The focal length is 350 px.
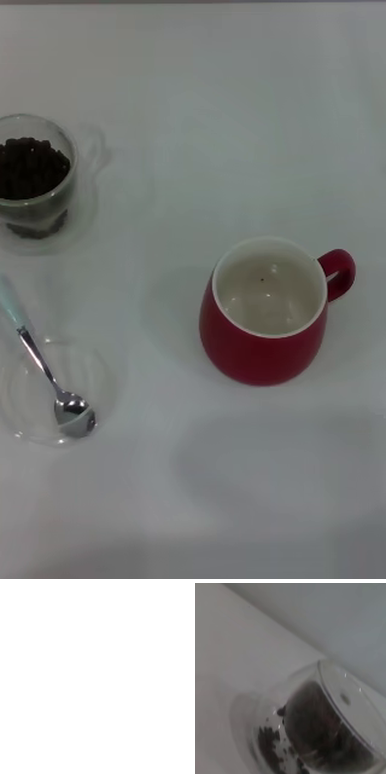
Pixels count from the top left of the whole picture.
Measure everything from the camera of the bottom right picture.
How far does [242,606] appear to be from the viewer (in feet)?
1.512

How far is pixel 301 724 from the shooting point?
0.815ft

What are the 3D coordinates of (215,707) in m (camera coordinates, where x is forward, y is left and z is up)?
(0.266, 0.056, -0.021)

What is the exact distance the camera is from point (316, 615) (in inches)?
22.09

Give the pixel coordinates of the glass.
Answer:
(357, 725)

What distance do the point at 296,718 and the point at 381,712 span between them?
18.35 inches

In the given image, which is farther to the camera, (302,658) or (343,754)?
(302,658)

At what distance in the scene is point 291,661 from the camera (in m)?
0.468

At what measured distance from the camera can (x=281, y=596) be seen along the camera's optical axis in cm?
51.6

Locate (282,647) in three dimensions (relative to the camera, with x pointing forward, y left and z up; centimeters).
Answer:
(47.9, 1.0, 4.2)

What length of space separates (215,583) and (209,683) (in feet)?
0.664

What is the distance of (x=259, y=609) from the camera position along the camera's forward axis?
0.521 meters

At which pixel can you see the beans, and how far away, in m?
(316, 731), 0.239 m

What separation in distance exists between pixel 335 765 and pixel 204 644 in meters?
0.158

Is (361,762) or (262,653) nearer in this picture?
(361,762)

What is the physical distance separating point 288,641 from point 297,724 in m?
0.279

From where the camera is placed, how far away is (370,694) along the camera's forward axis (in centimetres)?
71.8

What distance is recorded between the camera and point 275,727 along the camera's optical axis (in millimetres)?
300

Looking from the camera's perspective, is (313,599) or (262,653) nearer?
(262,653)
